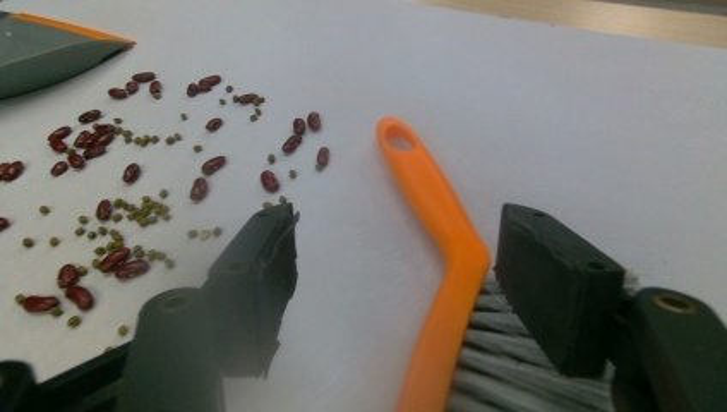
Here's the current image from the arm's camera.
**Question:** What's the depth to the grey bristles at pixel (501,364)? Reply in plain English.
**Answer:** The grey bristles at pixel (501,364) sits about 141 millimeters away.

**Question:** What's the depth to the orange handle at pixel (438,224)? Reply in plain English.
**Answer:** The orange handle at pixel (438,224) sits about 178 millimeters away.

**Question:** What's the depth to the point at (321,102)? Reply in plain English.
**Answer:** The point at (321,102) sits about 261 millimeters away.

**Question:** What's the depth to the point at (194,222)? Reply in plain English.
**Answer:** The point at (194,222) sits about 204 millimeters away.

**Question:** What's the depth to the point at (163,38)? Reply in plain English.
**Answer:** The point at (163,38) sits about 345 millimeters away.

